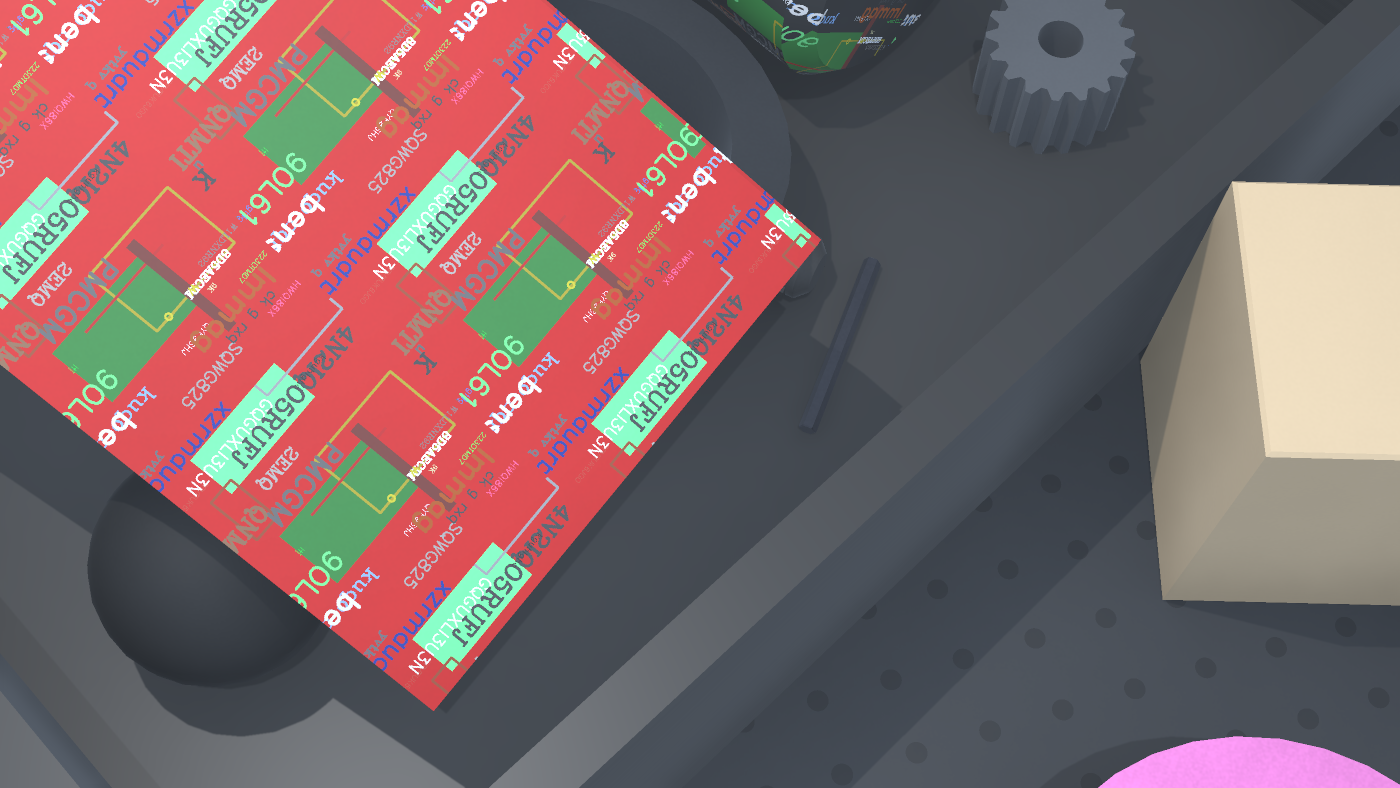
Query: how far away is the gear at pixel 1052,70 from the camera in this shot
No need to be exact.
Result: 457 millimeters.
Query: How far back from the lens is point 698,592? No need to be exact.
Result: 422 millimeters.
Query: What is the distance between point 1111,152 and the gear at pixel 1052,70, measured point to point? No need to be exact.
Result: 32 millimeters.
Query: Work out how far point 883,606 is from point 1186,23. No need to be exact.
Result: 187 millimeters.
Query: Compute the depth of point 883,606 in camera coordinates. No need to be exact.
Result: 424 millimeters.
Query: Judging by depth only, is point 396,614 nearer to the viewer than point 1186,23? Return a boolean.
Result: True
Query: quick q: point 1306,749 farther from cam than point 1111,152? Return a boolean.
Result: False
